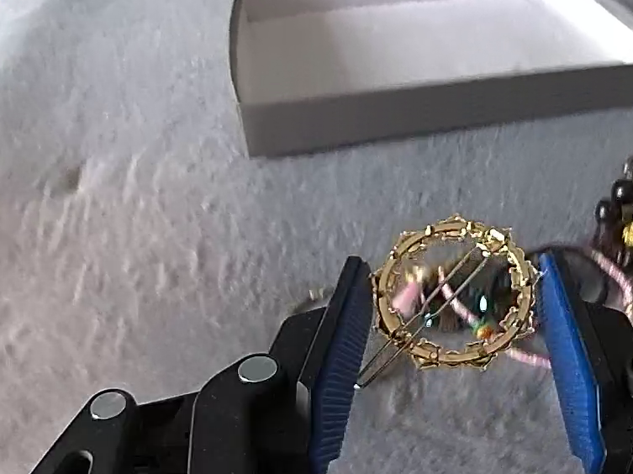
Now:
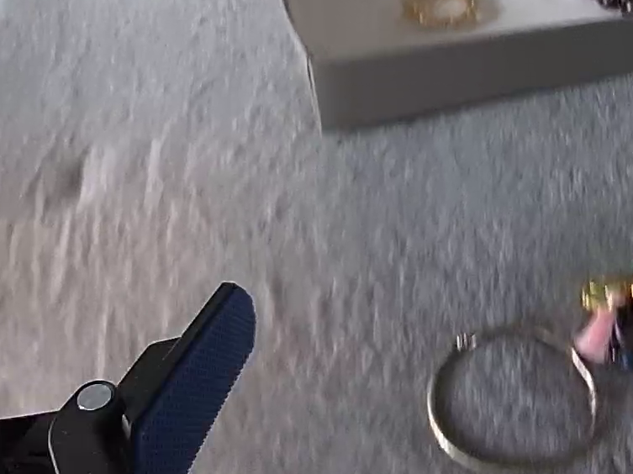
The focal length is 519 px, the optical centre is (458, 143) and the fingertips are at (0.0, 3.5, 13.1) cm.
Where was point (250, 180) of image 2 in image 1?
[195, 185]
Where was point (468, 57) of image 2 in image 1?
[361, 105]
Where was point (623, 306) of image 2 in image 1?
[428, 281]
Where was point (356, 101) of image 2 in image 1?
[270, 134]
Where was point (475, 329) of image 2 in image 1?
[325, 287]
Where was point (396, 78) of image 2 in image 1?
[299, 120]
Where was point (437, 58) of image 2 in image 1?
[336, 105]
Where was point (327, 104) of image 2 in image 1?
[250, 136]
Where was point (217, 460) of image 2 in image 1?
[142, 355]
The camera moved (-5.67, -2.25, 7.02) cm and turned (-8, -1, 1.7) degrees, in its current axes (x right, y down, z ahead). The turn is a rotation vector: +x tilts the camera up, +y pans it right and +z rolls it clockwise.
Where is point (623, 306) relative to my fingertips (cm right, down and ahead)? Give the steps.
Match in image 1: (428, 281)
Lens distortion: large, but it mostly cancels out here
Without the rotation = (428, 281) rotated by (8, 1, -1.7) degrees = (441, 206)
Shift in x = 441 - 623 = -182 px
Pixels from centre = 441 - 458 = -17 px
Depth = (focal length · move right - pixels from centre · move ahead) / shift = (519 · (-5.67) - (-17) · 7.02) / (-182) = (-2942.73 - (-119.34)) / (-182) = -2823.39 / (-182) = 15.5 cm
Right of the camera ≈ 5.3 cm
Down from the camera ≈ 5.2 cm
From the fingertips = (right, down, depth) - fingertips = (5.3, 5.2, 15.5) - (0.0, 3.5, 13.1) = (5.3, 1.7, 2.4) cm
Would the fingertips close on that exact spot? no
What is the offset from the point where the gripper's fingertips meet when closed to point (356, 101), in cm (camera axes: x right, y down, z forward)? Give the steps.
Match in image 1: (270, 134)
Lens distortion: too large to triangulate
Estimated depth ≈ 18.8 cm
Right of the camera = (x - centre x) · depth / focal length = (356 - 458) · 18.8 / 519 = -3.7 cm
Down from the camera = (y - centre y) · depth / focal length = (101 - 143) · 18.8 / 519 = -1.5 cm
From the fingertips = (right, down, depth) - fingertips = (-3.7, -1.5, 18.8) - (0.0, 3.5, 13.1) = (-3.7, -5.0, 5.7) cm
Would the fingertips close on that exact spot? no
